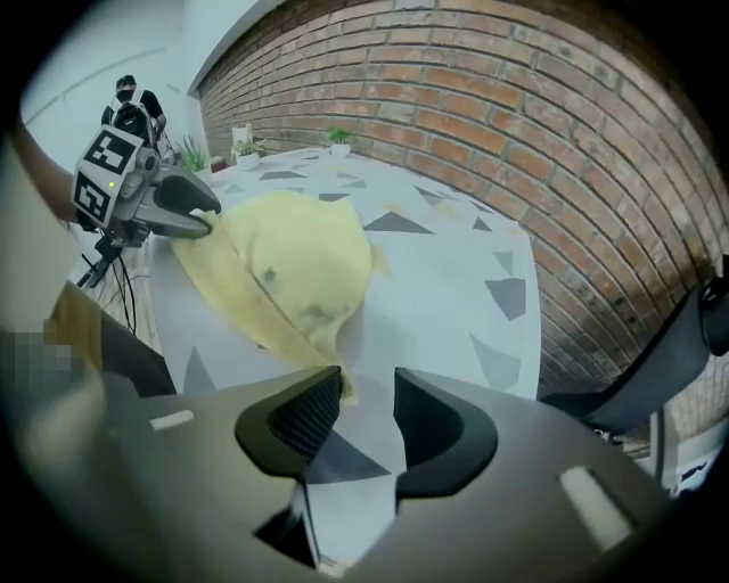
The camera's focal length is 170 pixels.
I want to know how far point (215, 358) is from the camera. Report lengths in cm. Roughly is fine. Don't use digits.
Ten centimetres.
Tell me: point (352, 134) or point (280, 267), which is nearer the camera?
Point (280, 267).
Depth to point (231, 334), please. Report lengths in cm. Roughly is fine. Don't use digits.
Eleven centimetres.
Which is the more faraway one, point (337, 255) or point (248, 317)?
Point (337, 255).
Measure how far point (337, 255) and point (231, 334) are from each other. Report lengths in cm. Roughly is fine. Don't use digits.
Thirteen centimetres.
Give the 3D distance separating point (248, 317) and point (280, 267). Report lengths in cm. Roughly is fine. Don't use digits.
Six centimetres.
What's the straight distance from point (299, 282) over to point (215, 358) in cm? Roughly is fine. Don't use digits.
Nine centimetres.
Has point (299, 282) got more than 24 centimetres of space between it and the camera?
No.
